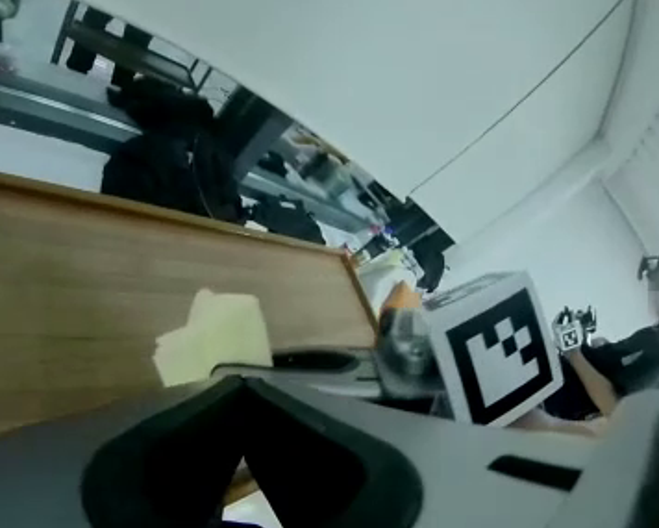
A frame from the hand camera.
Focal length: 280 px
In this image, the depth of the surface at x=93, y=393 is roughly 14.7 cm.
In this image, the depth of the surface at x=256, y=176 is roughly 103.0 cm.
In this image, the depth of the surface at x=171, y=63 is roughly 106.0 cm.
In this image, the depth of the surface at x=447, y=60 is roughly 72.9 cm.
